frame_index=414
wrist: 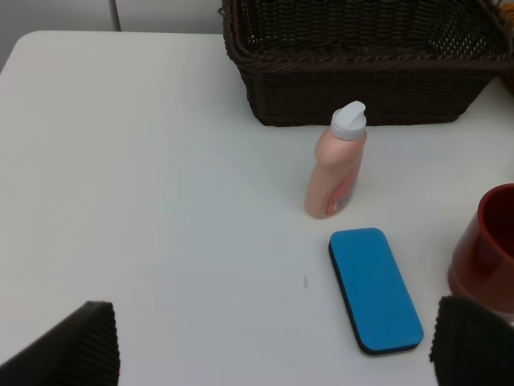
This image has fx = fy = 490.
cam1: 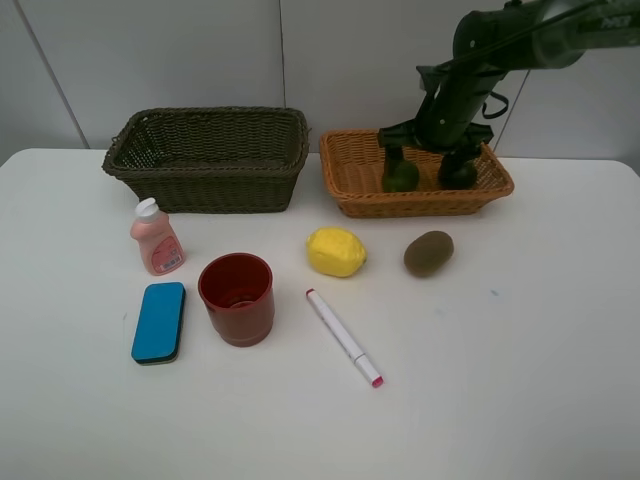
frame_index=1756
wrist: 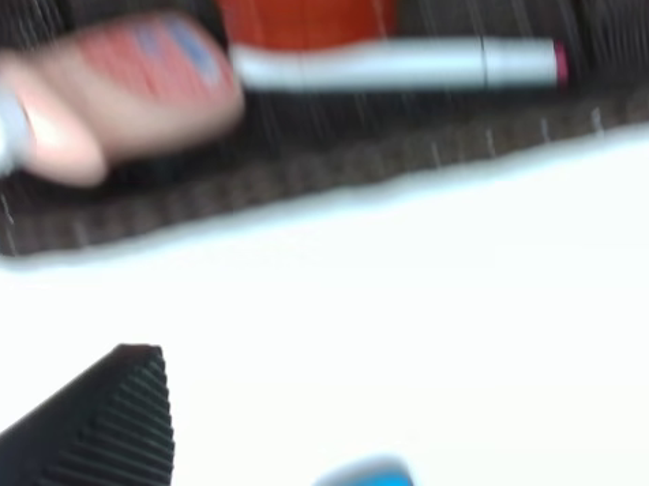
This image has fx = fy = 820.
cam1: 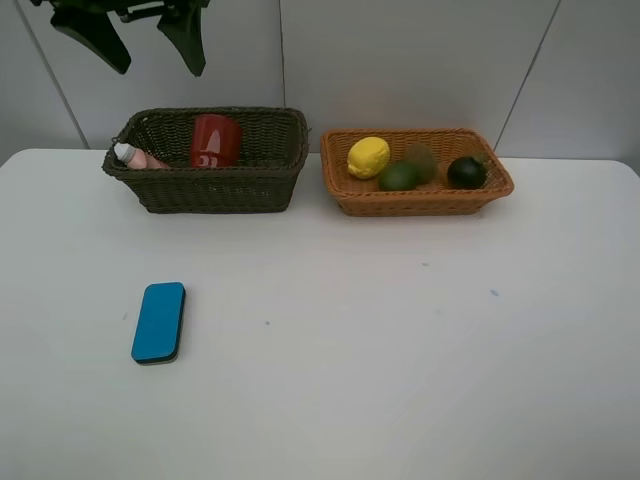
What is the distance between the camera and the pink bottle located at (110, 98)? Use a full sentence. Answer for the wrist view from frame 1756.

The camera's distance to the pink bottle located at (110, 98) comes out to 296 mm.

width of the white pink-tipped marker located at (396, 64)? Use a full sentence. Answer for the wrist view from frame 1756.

The white pink-tipped marker located at (396, 64) measures 23 mm across.

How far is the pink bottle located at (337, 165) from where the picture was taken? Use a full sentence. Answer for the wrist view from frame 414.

In camera coordinates, the pink bottle located at (337, 165) has a depth of 412 mm.

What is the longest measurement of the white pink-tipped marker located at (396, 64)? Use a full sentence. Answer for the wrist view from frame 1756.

At full length, the white pink-tipped marker located at (396, 64) measures close to 138 mm.

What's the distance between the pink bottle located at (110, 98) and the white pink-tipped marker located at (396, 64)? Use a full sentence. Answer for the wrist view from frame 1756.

Measured point to point, the pink bottle located at (110, 98) and the white pink-tipped marker located at (396, 64) are 119 mm apart.

